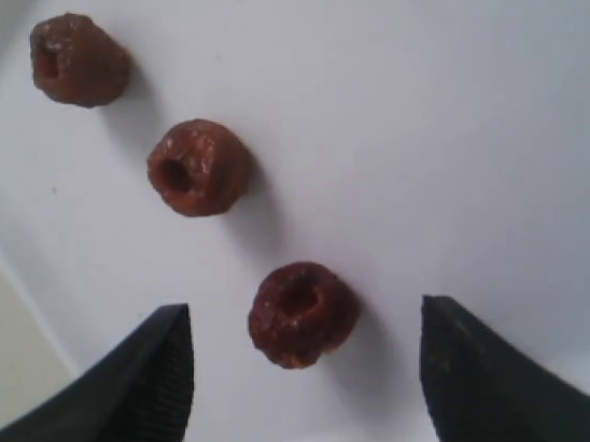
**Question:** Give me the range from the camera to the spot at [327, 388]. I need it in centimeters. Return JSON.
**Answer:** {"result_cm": 16.0}

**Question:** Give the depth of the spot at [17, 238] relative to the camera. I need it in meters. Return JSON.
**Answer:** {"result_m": 0.202}

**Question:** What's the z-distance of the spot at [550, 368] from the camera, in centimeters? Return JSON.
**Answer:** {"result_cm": 12.3}

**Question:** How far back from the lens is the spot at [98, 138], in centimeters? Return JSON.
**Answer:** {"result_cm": 16.7}

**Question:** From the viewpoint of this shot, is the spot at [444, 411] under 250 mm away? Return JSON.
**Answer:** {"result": true}

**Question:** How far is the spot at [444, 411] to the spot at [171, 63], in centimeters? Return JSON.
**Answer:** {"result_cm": 10.9}

